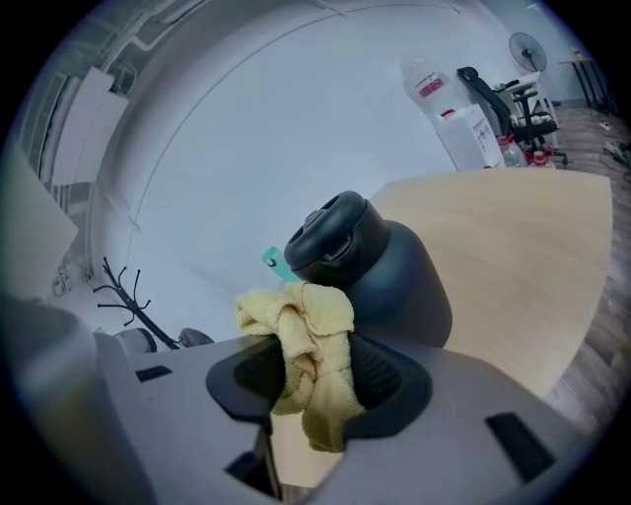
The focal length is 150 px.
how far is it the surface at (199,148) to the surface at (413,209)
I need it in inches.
56.9 in
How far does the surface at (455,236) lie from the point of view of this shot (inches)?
10.2 in
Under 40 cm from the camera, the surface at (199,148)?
nope
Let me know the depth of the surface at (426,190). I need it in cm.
47.9 cm
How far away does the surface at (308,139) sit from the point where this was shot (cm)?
85.3 cm
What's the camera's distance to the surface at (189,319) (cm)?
131.6 cm
